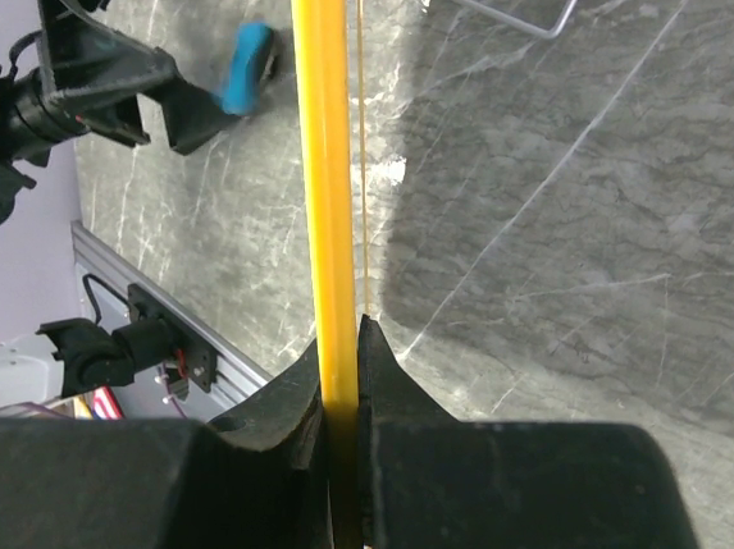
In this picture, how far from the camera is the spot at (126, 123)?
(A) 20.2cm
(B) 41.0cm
B

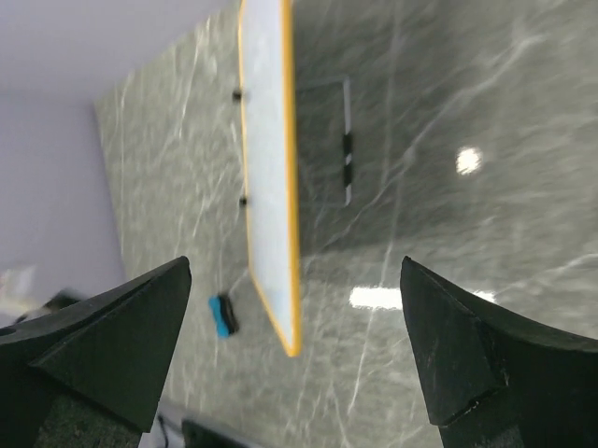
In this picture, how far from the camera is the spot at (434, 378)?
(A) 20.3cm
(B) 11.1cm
B

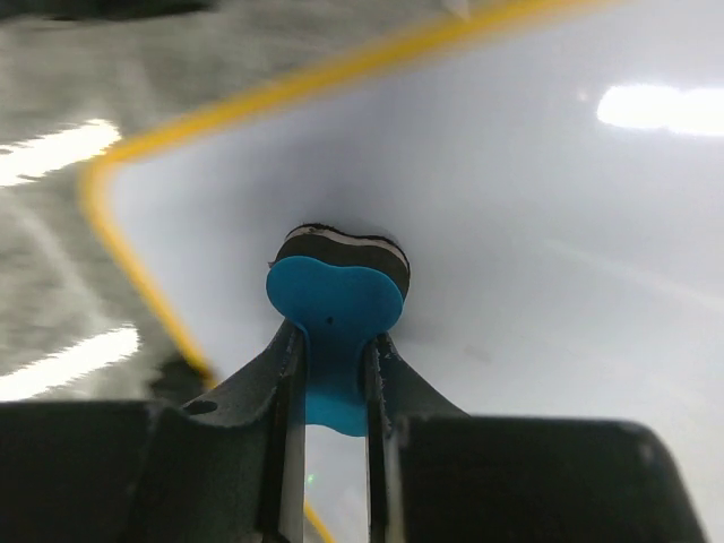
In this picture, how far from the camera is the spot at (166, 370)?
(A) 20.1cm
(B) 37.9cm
A

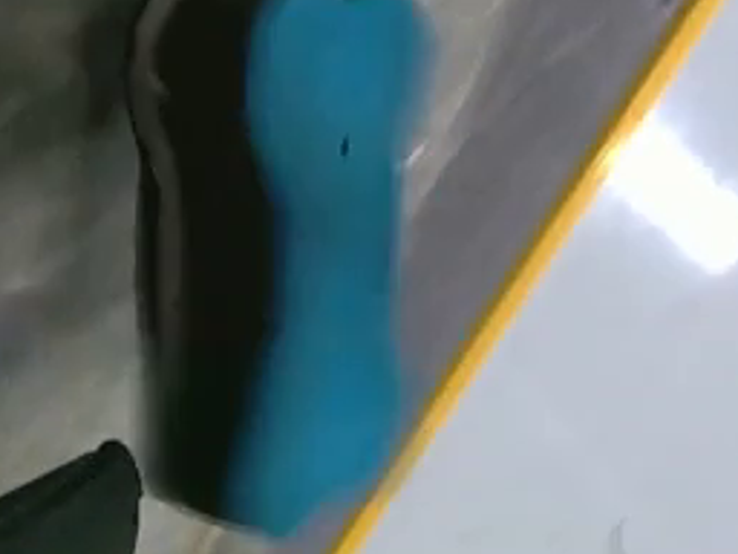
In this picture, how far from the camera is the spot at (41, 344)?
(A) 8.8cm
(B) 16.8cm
B

